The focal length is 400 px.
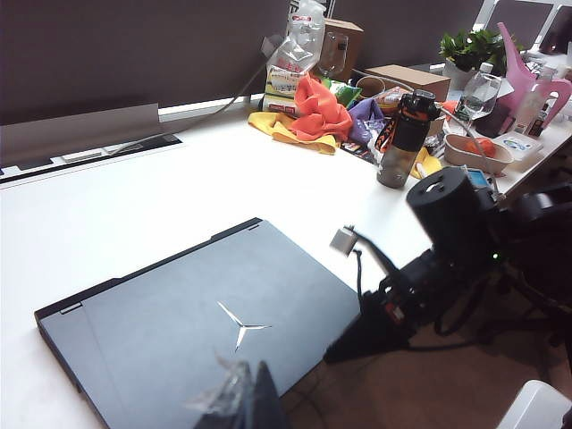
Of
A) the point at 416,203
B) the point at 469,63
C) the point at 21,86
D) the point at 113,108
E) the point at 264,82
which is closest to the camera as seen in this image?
the point at 416,203

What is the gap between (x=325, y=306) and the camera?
0.580 meters

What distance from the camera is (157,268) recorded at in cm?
57.0

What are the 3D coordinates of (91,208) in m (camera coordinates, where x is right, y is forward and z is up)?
(-0.333, 0.673, 0.011)

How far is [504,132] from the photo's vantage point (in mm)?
1391

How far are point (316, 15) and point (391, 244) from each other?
68.8 centimetres

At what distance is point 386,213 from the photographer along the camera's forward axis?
0.855 meters

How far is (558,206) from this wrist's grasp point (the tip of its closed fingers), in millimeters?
371

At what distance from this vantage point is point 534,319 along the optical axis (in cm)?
165.5

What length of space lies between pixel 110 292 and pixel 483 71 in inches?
46.18

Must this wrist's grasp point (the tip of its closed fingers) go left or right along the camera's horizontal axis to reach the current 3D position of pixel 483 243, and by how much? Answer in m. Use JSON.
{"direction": "right", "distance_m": 0.189}

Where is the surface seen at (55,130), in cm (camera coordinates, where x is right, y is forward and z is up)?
(-45.9, 78.8, 16.4)

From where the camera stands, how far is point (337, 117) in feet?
3.518

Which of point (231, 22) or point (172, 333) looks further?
point (231, 22)

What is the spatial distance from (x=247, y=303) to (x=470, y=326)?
145.0 cm

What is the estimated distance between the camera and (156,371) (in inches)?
17.72

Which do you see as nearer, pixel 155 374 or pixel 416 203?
pixel 416 203

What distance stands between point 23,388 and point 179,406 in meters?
0.165

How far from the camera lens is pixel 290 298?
1.888 feet

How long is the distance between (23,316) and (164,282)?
0.166m

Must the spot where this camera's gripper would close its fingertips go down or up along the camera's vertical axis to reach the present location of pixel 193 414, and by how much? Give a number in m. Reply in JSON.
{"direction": "down", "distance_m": 0.168}

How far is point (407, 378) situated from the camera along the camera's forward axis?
1437 millimetres

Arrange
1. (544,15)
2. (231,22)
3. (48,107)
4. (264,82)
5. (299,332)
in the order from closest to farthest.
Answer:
(299,332), (48,107), (231,22), (264,82), (544,15)

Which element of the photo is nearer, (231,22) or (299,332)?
(299,332)

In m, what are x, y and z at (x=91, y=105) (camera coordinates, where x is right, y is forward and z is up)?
(-0.418, 0.844, 0.227)

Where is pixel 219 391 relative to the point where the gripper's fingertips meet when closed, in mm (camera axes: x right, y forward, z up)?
(-72, 352, -155)

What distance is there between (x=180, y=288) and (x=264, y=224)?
199 millimetres
